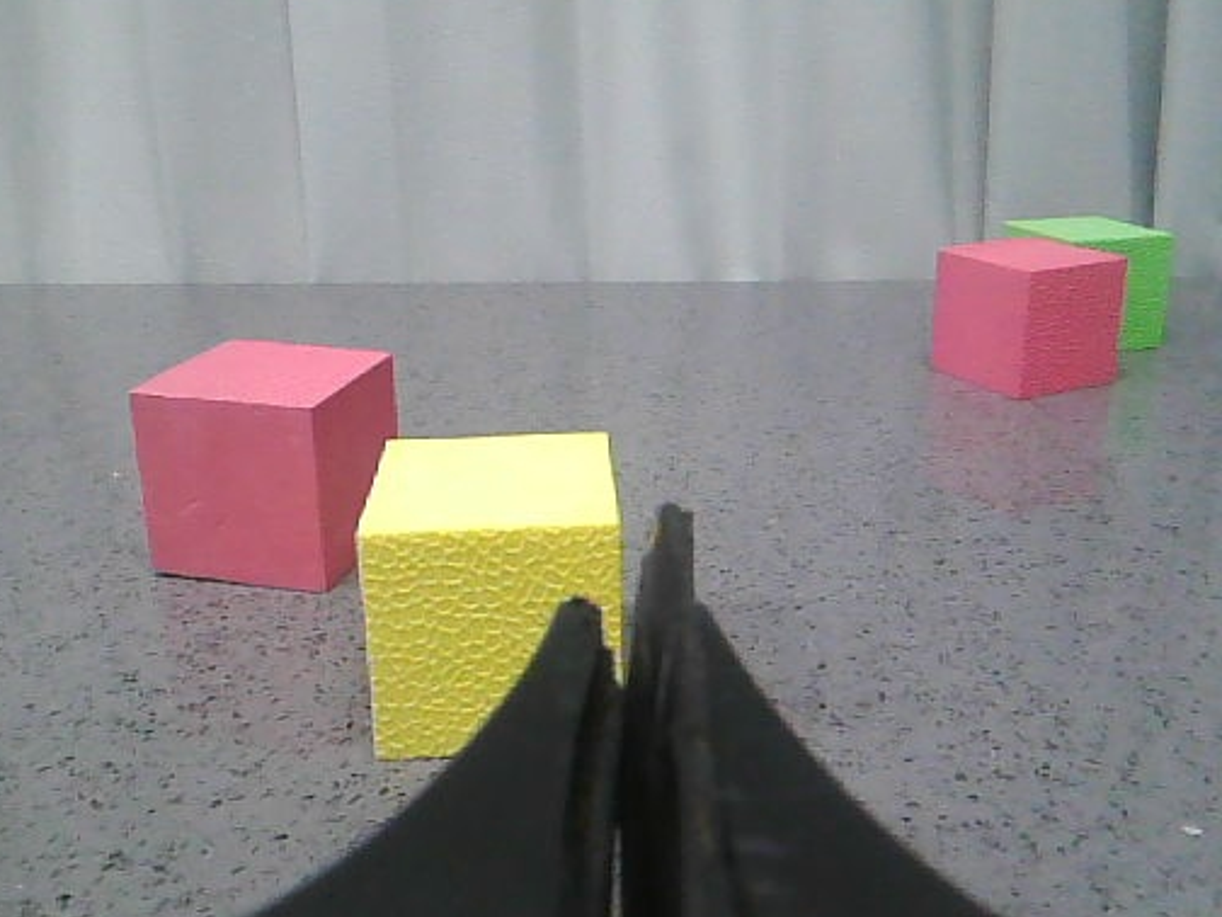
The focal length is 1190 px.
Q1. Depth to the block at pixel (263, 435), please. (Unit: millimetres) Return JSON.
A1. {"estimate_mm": 353}

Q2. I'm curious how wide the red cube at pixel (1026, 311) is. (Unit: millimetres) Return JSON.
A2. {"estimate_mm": 82}

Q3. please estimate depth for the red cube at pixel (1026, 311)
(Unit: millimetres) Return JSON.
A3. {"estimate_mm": 528}

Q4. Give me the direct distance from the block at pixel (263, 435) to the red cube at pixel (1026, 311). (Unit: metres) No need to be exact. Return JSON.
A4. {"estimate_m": 0.33}

